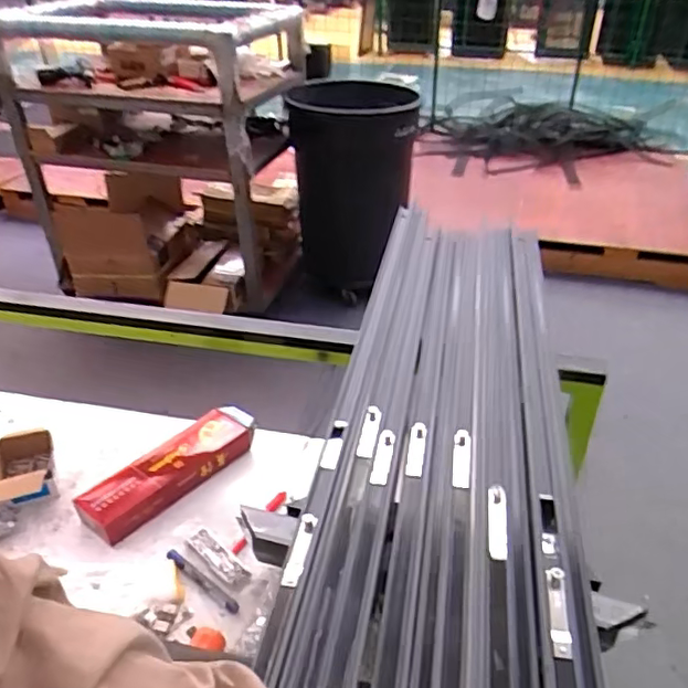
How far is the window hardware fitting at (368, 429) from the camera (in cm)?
75.3
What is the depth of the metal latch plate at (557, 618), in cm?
53.2
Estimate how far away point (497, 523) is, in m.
0.604
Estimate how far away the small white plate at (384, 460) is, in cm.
71.3
